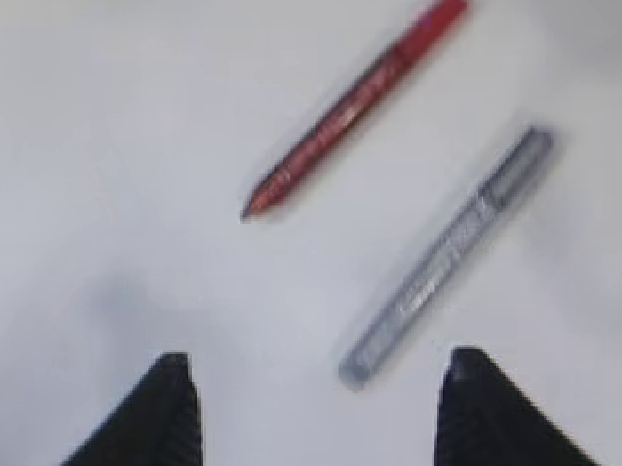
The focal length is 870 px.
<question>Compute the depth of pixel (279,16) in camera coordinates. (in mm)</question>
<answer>384 mm</answer>
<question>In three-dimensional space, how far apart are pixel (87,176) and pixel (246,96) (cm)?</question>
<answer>9.0 cm</answer>
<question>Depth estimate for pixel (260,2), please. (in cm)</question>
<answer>38.8 cm</answer>
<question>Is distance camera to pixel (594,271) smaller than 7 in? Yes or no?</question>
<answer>no</answer>
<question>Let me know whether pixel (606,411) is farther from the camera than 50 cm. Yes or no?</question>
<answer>no</answer>
